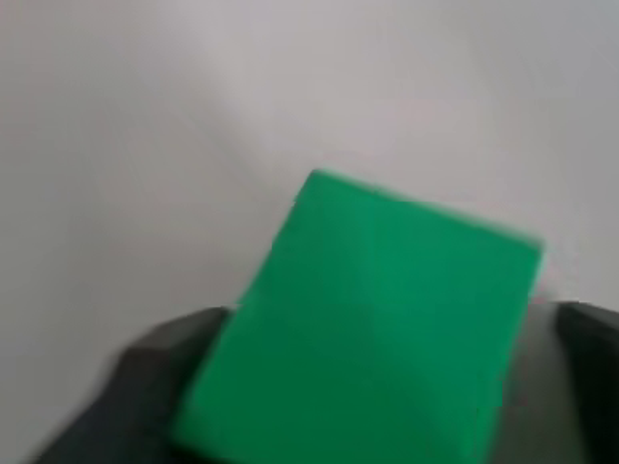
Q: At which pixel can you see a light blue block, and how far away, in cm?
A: not in view
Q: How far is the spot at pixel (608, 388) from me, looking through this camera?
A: ~7.8cm
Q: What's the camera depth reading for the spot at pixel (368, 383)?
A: ~7.4cm
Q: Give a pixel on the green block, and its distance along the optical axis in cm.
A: (375, 359), 7.6cm
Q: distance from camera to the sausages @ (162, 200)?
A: not found
